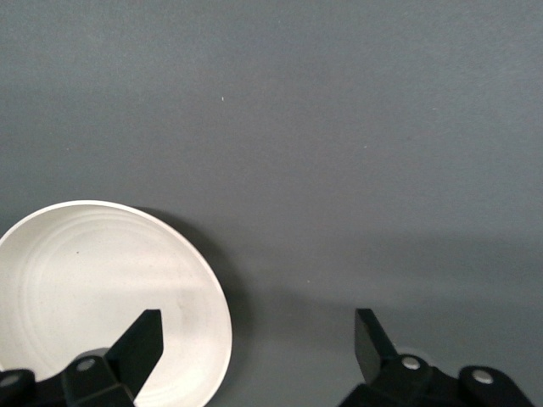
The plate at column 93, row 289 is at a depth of 10.7 inches.
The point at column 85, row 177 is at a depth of 10.1 inches.
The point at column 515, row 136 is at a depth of 9.1 inches.
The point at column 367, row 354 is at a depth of 4.9 inches.
